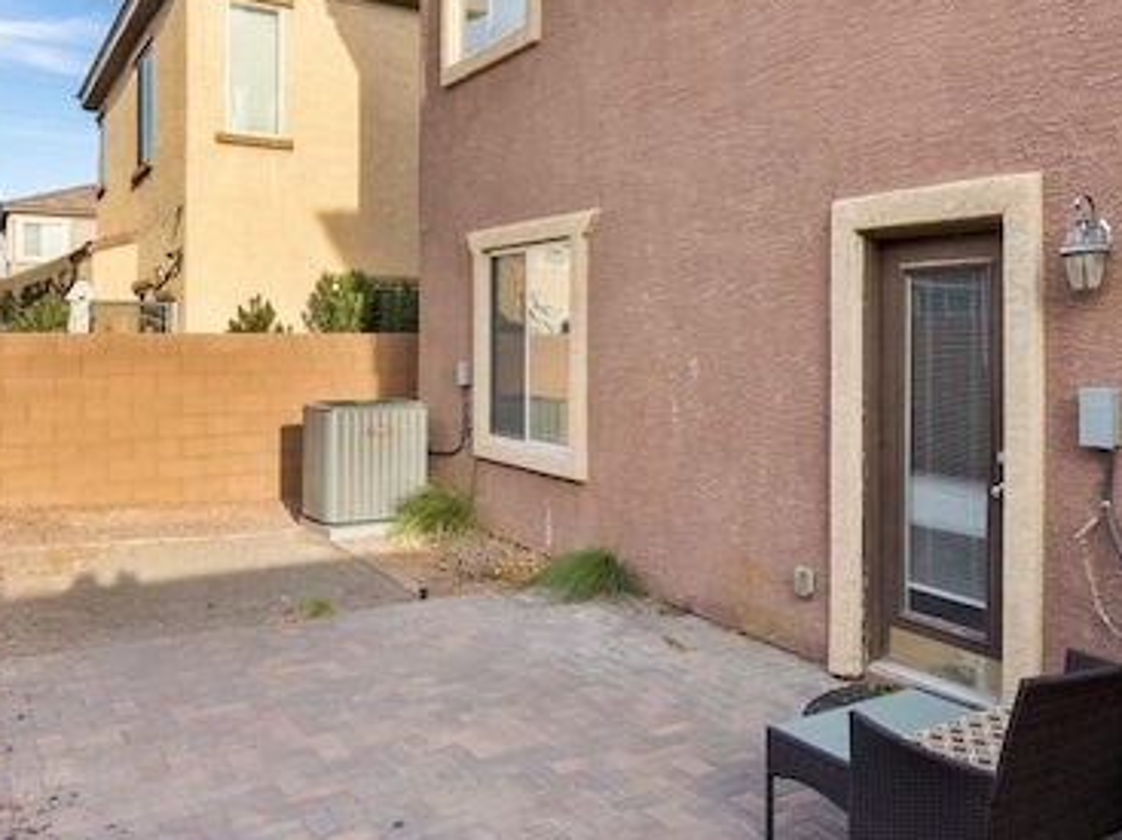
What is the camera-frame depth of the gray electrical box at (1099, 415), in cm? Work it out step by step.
Edges: (1099, 386), (1099, 451)
Actual size across the view ~ 27.5 cm
Apparent size = 451 - 386 = 65 px
Focal length ~ 1050 px
Depth = focal length * actual size / apparent size = 1050 * 27.5 / 65 = 444.2 cm
